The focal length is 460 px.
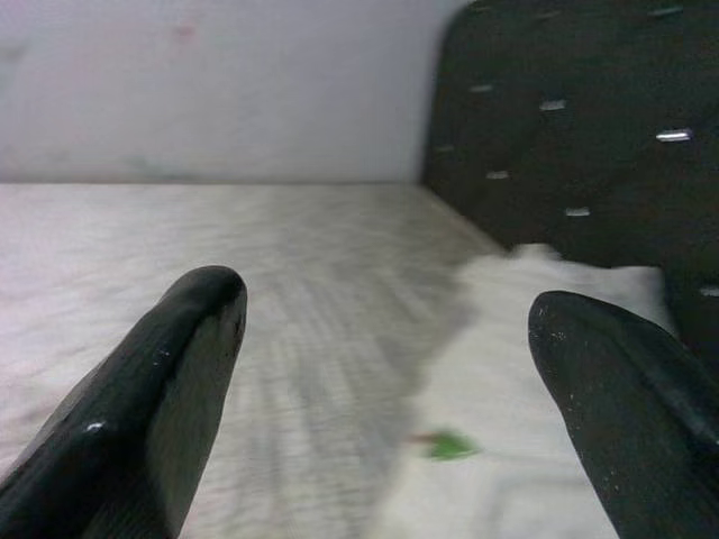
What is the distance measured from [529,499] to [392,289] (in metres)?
0.53

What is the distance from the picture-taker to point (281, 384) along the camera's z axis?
0.63 metres

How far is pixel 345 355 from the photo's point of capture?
0.69 m

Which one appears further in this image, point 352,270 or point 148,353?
point 352,270

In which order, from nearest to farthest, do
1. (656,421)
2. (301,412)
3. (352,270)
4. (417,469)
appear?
(656,421), (417,469), (301,412), (352,270)

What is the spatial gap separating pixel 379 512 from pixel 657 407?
395 millimetres

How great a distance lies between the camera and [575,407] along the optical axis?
87mm

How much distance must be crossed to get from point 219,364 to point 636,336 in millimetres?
75

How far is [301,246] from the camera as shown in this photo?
99.6 centimetres

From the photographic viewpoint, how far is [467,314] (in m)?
0.62

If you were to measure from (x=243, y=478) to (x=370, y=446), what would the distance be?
0.493ft

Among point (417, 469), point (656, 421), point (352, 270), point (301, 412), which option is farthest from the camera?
point (352, 270)

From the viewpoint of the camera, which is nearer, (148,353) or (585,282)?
(148,353)

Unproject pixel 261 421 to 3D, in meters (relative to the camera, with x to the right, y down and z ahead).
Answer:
(-0.126, 0.193, 0.568)

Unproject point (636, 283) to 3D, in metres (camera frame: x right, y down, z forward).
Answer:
(0.413, 0.026, 0.687)

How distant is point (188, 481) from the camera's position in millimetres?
75

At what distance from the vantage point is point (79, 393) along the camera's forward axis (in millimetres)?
63

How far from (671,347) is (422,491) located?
0.37m

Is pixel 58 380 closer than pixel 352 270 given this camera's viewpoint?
Yes

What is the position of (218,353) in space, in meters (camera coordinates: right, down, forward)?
(-0.028, 0.017, 0.087)

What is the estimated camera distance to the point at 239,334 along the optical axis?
103 mm

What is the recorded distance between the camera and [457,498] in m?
0.38
